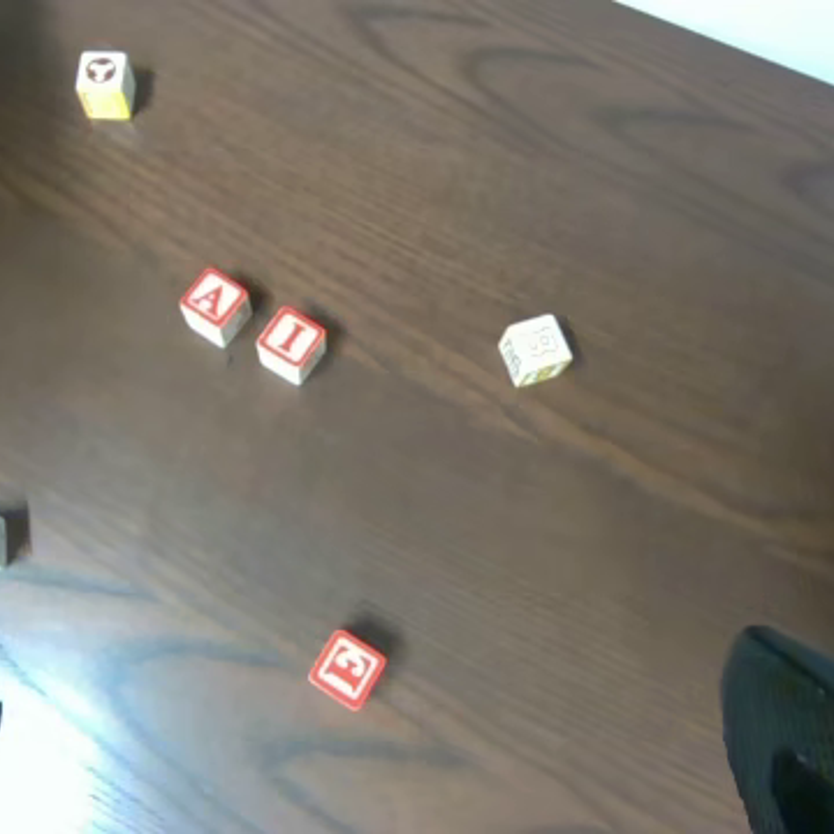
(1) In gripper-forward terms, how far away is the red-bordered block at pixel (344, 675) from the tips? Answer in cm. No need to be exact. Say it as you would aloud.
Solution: Twenty-two centimetres
